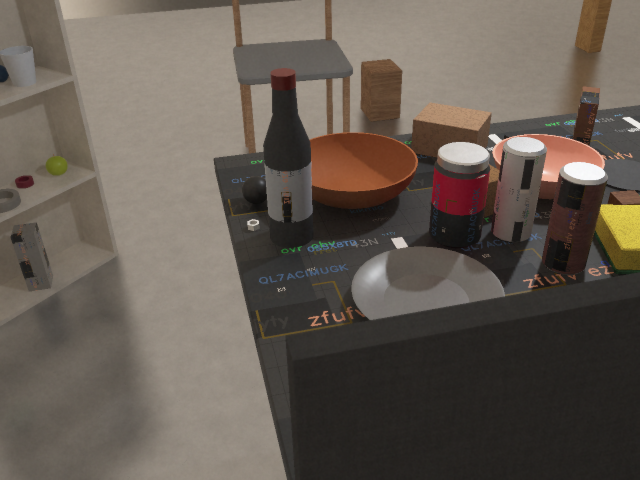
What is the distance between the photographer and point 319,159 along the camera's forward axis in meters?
1.034

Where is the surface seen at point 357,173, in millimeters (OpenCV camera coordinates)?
(60, -106, 1034)

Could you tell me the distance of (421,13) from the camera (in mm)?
4827

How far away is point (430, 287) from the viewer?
78.8 centimetres

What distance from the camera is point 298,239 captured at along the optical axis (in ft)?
2.847

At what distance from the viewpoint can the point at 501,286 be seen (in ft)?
2.500

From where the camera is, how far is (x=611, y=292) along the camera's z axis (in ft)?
1.232

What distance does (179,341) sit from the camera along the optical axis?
1.891 meters

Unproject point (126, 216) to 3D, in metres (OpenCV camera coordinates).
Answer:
(-0.739, -0.090, 2.485)

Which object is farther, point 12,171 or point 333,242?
point 12,171

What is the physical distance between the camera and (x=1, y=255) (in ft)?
6.820

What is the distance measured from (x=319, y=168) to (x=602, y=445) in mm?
663

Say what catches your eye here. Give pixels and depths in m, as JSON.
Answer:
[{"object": "box", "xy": [448, 128], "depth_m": 1.050}, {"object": "jar", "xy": [459, 194], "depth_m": 0.813}]

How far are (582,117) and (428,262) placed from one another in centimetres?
43.8

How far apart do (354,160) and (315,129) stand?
2117 millimetres

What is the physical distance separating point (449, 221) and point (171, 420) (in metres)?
1.085

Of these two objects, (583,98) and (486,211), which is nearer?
(486,211)

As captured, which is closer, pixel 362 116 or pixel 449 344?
pixel 449 344
